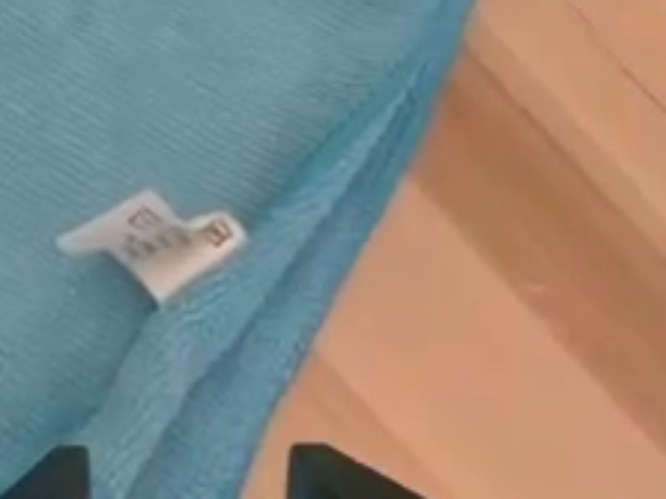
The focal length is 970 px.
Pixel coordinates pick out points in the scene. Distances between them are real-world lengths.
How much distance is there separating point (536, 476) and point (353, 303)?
0.160 ft

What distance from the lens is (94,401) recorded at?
17.1 centimetres

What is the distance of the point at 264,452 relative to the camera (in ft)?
0.603

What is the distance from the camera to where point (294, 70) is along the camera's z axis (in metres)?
0.209

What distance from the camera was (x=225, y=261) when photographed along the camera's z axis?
0.187 meters

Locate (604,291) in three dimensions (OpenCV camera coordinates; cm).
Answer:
(5.4, 0.9, 22.0)

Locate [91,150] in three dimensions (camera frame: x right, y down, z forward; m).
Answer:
(-0.047, -0.019, 0.186)

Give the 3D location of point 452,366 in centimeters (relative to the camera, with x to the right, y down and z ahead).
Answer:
(2.2, 2.3, 20.1)

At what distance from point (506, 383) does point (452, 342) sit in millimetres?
14

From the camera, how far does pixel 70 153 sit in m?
0.184

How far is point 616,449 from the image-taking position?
0.210 meters

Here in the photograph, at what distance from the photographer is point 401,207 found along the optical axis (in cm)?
20.9

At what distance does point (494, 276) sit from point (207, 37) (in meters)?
0.076

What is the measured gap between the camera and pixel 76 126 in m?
0.185

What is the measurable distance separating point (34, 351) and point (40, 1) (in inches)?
2.80

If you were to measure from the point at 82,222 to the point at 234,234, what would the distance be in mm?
29

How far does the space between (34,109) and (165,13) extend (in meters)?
0.036

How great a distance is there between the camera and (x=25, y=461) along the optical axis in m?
0.163

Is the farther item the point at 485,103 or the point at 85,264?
the point at 485,103
